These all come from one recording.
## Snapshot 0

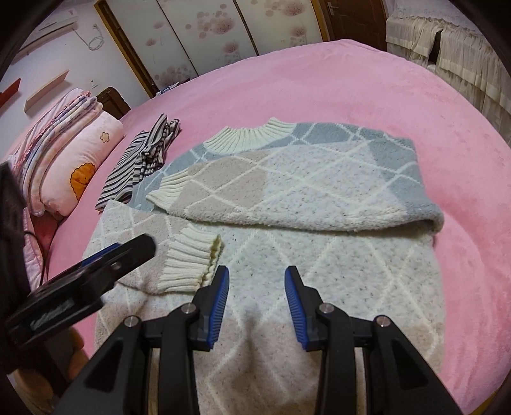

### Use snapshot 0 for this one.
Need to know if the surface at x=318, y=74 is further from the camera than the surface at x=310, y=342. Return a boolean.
True

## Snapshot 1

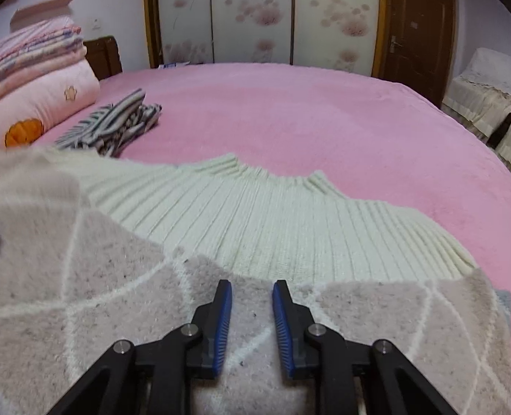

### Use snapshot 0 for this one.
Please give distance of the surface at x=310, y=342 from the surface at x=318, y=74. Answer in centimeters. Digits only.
63.6

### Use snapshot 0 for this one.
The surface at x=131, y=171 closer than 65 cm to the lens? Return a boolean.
True

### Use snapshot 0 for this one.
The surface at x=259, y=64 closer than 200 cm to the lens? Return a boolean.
True

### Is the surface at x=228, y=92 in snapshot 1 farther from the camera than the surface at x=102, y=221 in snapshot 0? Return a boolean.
True

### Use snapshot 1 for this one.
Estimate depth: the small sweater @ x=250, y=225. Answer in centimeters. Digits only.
15.0

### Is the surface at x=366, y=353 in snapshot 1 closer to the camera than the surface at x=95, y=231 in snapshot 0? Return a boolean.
True

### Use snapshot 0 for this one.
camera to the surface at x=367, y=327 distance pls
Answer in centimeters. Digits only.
6.7

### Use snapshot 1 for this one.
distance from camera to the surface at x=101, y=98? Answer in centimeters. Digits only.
78.0

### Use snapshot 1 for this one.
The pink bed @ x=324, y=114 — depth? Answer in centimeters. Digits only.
37.9

